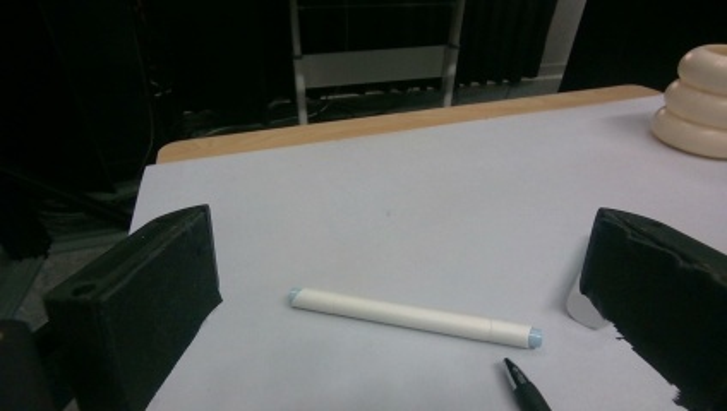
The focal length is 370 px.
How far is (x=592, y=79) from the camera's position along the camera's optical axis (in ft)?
4.34

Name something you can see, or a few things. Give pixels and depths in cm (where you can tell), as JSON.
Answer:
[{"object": "black pen", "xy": [525, 391], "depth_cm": 18.1}, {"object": "glue stick", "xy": [587, 307]}]

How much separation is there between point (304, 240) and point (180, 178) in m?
0.16

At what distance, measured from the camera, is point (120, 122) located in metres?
1.22

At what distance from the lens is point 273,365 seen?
20.1 centimetres

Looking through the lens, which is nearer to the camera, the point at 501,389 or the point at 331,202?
the point at 501,389

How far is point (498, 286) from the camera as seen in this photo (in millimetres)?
249

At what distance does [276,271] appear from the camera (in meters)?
0.26

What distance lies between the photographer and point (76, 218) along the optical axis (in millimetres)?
1271

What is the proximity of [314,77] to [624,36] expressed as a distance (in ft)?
3.87

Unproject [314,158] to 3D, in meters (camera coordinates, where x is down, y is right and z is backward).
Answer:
(-0.050, -0.051, -0.391)

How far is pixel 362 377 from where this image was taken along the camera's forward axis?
0.20 m

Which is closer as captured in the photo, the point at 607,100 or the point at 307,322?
the point at 307,322

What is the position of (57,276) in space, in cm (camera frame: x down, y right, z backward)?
(20.4, -88.8, -107.1)

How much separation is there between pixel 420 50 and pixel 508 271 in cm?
174.2

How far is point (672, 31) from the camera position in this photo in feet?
3.39

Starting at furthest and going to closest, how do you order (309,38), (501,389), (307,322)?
(309,38) > (307,322) > (501,389)

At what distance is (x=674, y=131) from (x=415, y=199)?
0.32 m
